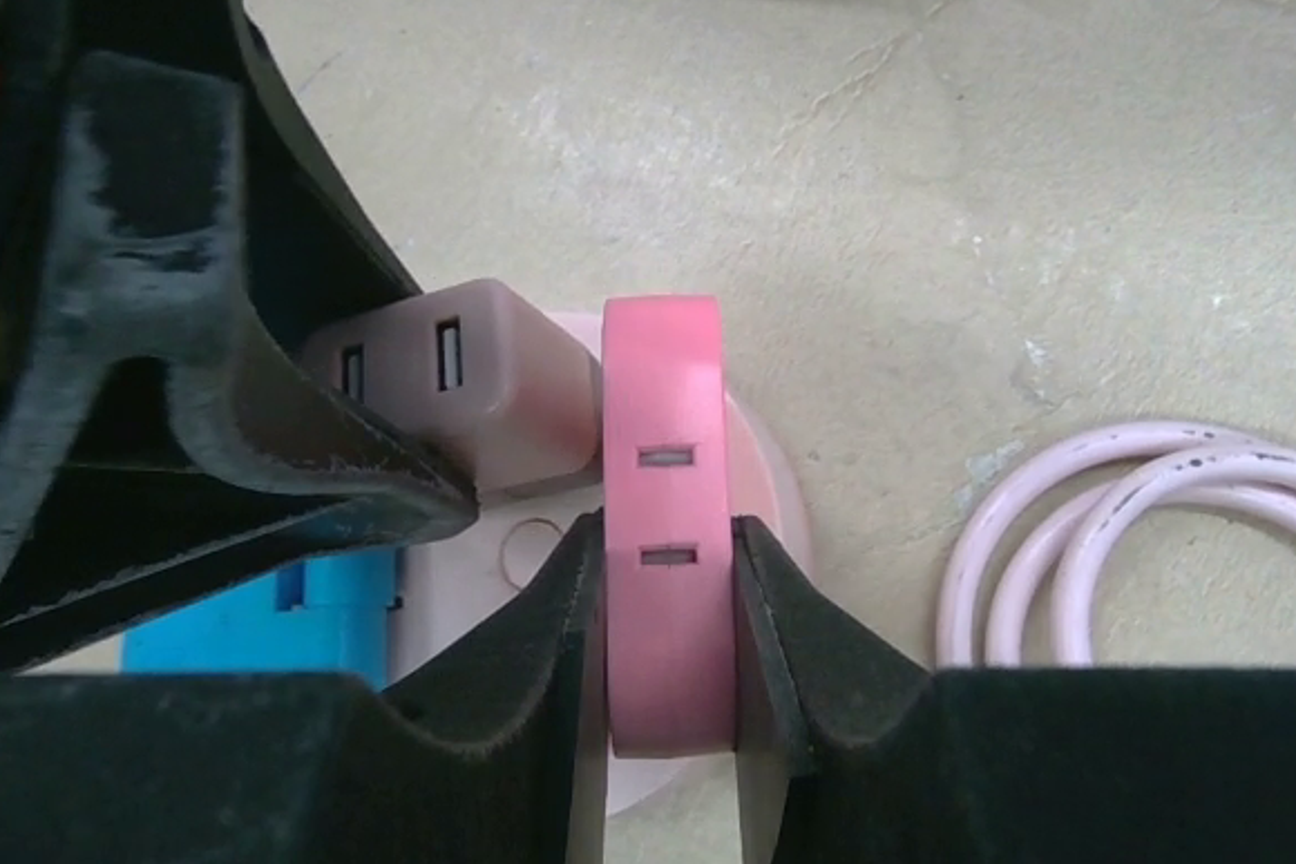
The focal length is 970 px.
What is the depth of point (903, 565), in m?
0.205
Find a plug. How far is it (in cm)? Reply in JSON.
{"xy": [454, 360], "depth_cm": 15.4}
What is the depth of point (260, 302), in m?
0.154
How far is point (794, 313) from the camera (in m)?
0.222
